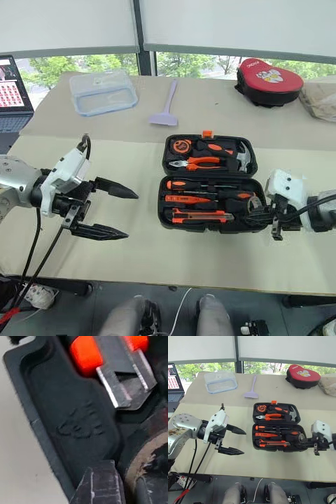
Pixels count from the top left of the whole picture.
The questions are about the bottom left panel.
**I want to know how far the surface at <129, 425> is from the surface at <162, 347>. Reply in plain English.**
From the surface at <129, 425> to the surface at <162, 347> it is 3.7 cm.

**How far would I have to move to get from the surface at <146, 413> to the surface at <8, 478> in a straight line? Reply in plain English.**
The surface at <146, 413> and the surface at <8, 478> sit about 5.9 cm from each other.

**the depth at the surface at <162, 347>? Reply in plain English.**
Seen from the camera, the surface at <162, 347> lies at a depth of 13.5 cm.

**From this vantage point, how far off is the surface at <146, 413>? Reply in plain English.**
The distance between the camera and the surface at <146, 413> comes out to 12.2 cm.

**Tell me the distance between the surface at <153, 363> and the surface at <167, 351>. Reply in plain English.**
The actual distance between the surface at <153, 363> and the surface at <167, 351> is close to 1.0 cm.

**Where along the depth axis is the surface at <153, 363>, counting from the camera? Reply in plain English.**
The surface at <153, 363> is at a depth of 12.8 cm.

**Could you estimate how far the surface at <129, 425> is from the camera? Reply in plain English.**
The surface at <129, 425> is at a depth of 11.9 cm.

